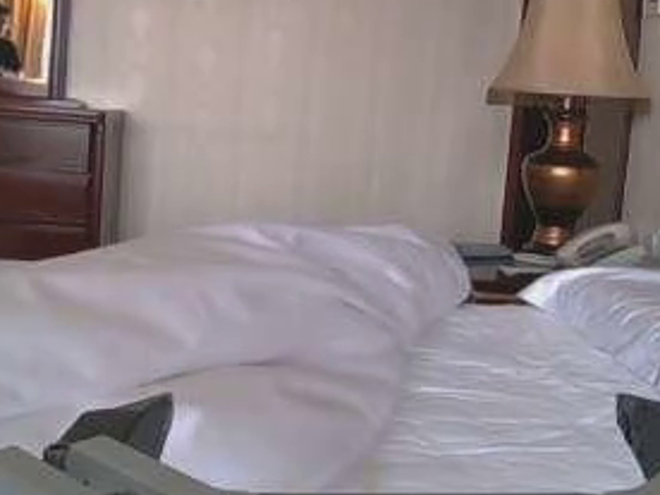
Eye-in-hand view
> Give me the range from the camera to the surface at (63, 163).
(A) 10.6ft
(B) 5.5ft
(A) 10.6ft
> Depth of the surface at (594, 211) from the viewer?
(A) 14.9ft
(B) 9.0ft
(B) 9.0ft
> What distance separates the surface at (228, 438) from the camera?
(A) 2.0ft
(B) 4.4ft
(A) 2.0ft
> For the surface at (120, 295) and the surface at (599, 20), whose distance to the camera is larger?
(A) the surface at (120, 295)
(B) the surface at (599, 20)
(B) the surface at (599, 20)
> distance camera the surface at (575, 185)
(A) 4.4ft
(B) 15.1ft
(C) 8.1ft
(C) 8.1ft
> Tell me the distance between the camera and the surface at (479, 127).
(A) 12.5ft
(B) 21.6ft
(A) 12.5ft
